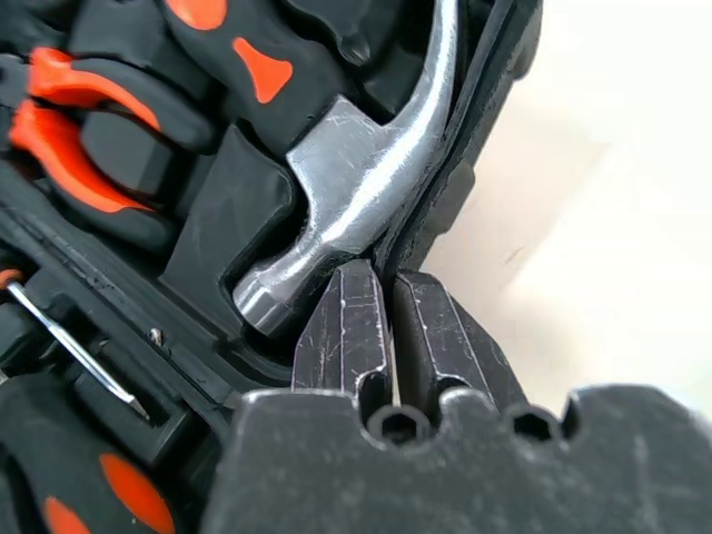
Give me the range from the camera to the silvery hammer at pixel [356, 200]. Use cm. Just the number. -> 10.1
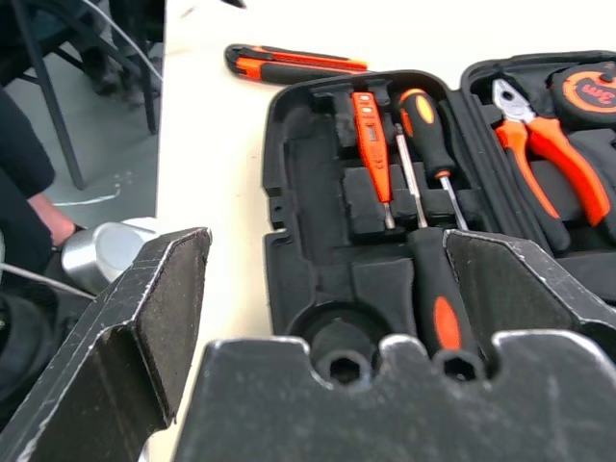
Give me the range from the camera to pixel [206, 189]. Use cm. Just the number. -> 29.2
